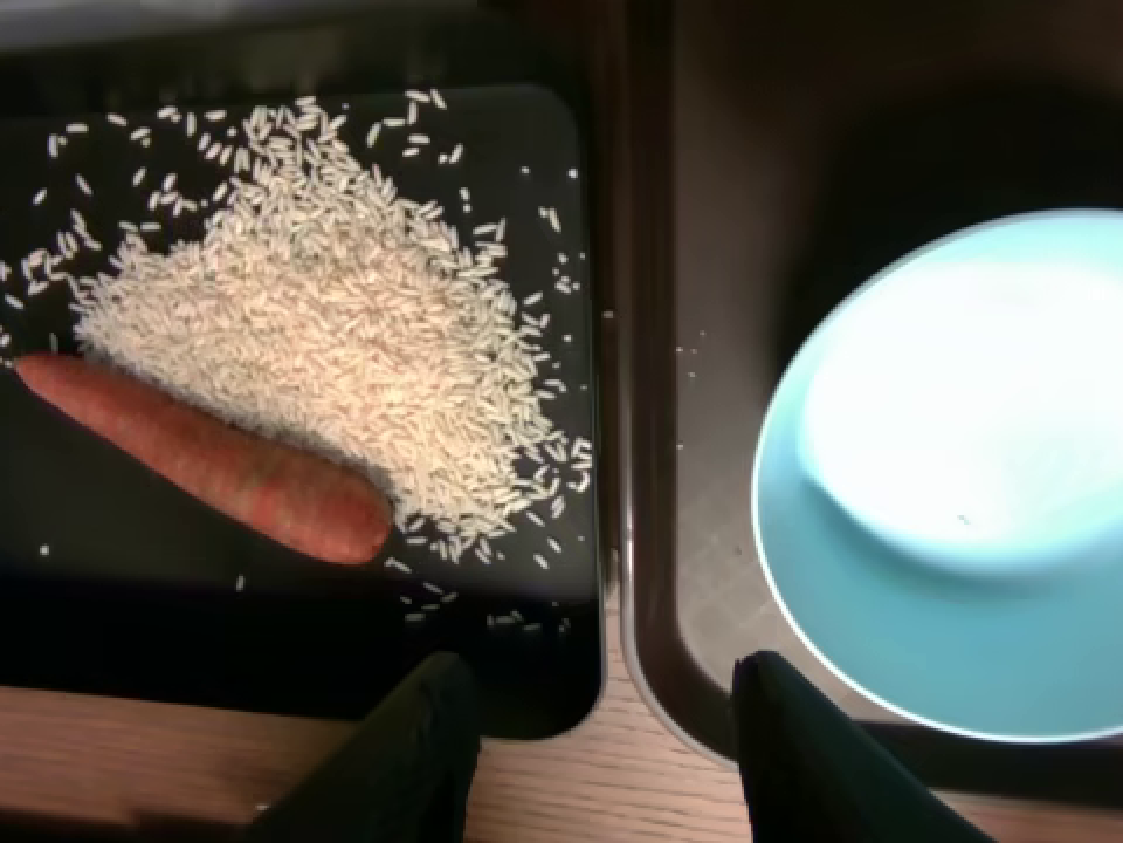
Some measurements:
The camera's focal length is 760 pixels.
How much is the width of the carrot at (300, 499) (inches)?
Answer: 0.9
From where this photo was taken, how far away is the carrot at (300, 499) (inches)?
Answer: 8.7
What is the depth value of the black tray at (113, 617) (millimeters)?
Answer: 277
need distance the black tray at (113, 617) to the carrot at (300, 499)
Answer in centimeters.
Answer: 11.7
